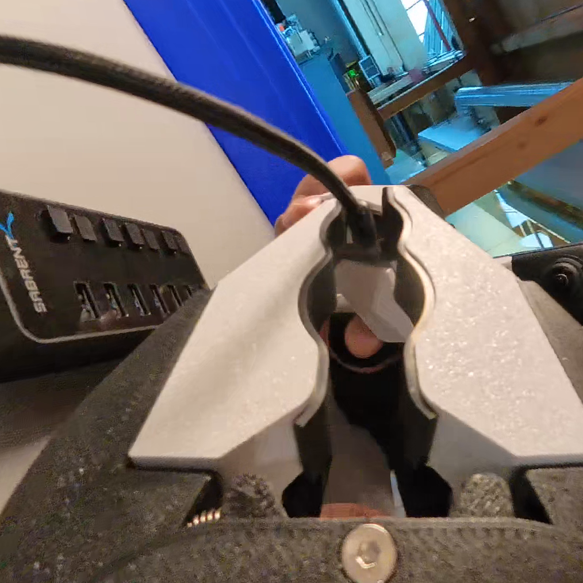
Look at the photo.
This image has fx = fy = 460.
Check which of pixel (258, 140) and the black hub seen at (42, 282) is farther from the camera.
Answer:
the black hub seen at (42, 282)
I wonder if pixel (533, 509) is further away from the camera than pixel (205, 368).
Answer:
nope
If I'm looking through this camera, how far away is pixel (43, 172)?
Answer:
about 210 millimeters
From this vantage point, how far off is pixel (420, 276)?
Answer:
about 96 millimeters
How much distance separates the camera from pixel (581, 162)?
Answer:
about 3898 millimeters
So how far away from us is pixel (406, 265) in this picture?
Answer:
about 101 millimeters
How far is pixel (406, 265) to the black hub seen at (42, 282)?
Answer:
about 103 millimeters
